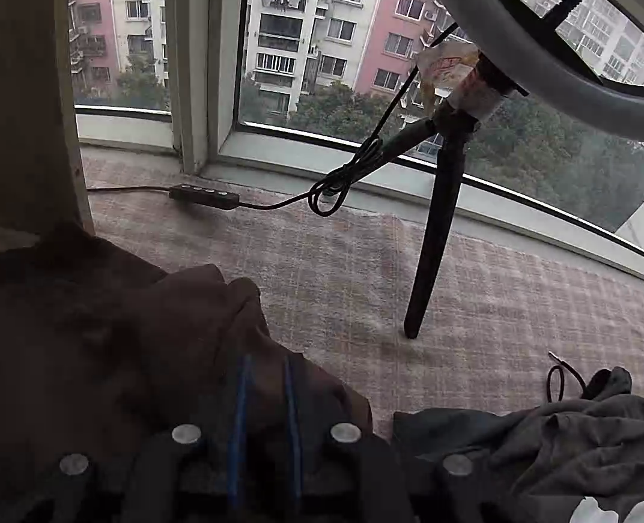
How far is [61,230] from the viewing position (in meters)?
0.259

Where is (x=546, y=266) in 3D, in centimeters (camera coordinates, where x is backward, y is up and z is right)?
(-40.7, -0.5, 28.7)

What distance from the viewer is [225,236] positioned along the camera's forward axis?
1.074 feet

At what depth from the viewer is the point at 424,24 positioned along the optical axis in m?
0.270

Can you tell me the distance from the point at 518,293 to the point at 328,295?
0.725ft

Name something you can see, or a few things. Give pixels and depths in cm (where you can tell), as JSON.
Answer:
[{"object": "power strip", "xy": [206, 195], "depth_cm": 31.8}, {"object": "tripod", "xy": [446, 155], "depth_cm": 23.9}, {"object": "grey flower-print garment", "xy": [566, 473]}]

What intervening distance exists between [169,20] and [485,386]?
0.417 m

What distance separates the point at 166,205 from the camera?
1.089 ft

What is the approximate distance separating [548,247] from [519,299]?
11.8cm

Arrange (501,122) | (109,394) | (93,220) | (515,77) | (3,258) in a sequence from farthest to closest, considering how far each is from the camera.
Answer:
1. (501,122)
2. (93,220)
3. (3,258)
4. (109,394)
5. (515,77)

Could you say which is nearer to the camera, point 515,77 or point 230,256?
point 515,77

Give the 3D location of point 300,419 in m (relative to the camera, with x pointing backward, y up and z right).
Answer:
(-0.083, -0.038, -0.004)

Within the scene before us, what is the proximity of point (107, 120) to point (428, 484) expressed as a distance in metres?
0.444

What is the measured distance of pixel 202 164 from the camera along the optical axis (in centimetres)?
36.0

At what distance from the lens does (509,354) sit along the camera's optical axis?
1.067 ft

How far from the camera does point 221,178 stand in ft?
1.194

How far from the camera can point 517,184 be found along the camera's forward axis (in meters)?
0.419

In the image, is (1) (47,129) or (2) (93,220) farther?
(2) (93,220)
